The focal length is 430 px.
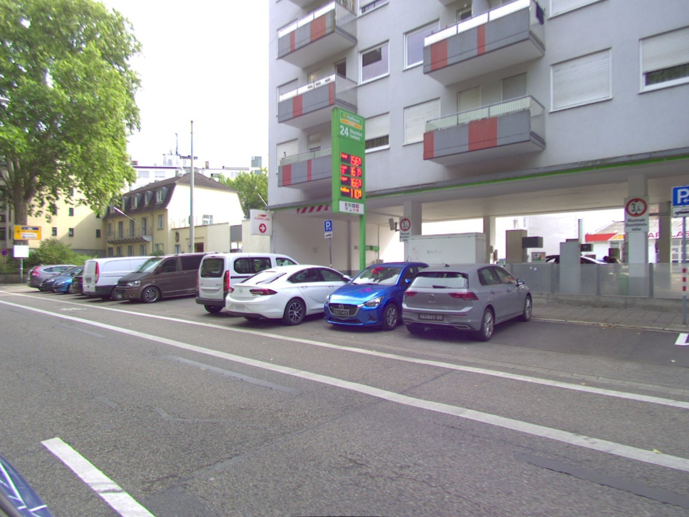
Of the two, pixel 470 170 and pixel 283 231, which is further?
pixel 283 231

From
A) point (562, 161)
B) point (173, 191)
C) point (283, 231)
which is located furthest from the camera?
point (173, 191)

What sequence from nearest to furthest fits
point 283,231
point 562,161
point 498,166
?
point 562,161 < point 498,166 < point 283,231

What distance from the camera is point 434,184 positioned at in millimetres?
14897

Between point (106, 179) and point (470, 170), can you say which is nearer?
point (470, 170)

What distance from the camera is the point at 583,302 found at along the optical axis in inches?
488

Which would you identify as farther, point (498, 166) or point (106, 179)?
point (106, 179)

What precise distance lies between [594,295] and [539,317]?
8.89ft

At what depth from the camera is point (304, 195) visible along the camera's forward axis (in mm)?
20107

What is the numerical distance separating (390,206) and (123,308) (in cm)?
1150

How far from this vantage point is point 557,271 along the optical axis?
42.9 ft

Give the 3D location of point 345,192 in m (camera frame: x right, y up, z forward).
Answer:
(0.03, 2.10, 14.04)

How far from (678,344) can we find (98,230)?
216ft

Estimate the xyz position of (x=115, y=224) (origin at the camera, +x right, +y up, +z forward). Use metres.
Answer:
(-30.81, 4.40, 57.73)

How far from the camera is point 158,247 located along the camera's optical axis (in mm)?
50187

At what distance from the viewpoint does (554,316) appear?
1086cm

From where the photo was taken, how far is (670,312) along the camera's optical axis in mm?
10943

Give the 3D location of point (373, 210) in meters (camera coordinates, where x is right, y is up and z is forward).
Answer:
(1.40, 2.19, 20.33)

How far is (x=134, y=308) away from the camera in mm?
16203

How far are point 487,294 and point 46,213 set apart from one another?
182 ft

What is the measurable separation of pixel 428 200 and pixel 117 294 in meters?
13.0

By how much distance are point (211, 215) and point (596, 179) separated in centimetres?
4629

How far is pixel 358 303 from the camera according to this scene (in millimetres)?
9423
